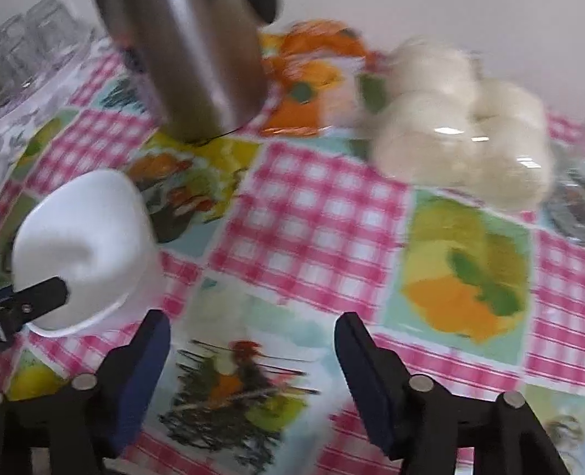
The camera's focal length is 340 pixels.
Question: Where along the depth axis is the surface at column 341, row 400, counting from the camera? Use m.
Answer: ~0.191m

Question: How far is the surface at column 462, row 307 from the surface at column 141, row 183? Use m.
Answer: ~0.274m

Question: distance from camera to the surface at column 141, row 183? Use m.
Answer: ~0.270m

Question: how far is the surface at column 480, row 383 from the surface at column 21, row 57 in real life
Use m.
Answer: ~0.628m

